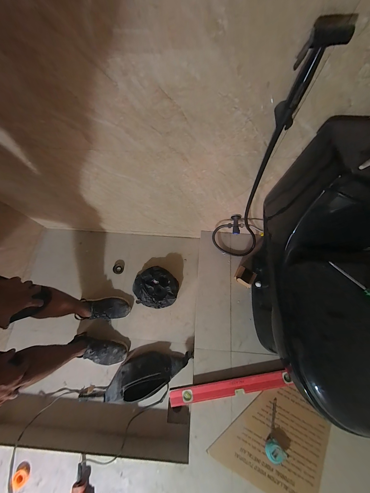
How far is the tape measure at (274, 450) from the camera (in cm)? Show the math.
Edge pixels: (266, 441), (282, 463)
Physical size ≈ 10.5 cm
Size in pixels = √((282 − 266)² + (463 − 441)²) = 27 px
Focal length ≈ 180 px
Distance = focal length × physical size / size in pixels = 180 × 10.5 / 27 = 70.0 cm
